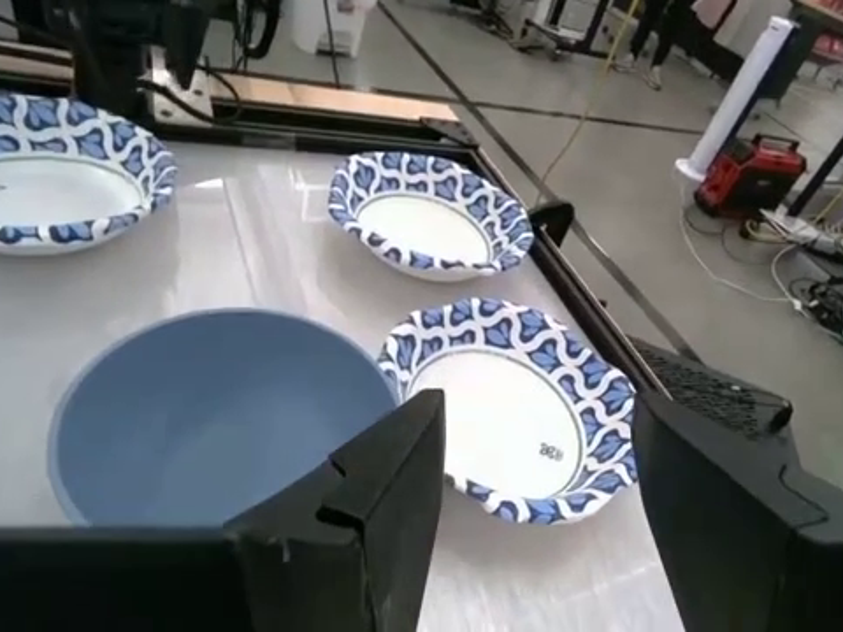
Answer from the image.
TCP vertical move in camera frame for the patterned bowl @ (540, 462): Down
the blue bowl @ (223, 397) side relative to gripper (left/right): Left
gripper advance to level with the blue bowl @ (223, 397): 7 inches
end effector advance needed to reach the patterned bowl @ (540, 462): 9 inches
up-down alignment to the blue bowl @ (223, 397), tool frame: Down: 4 inches
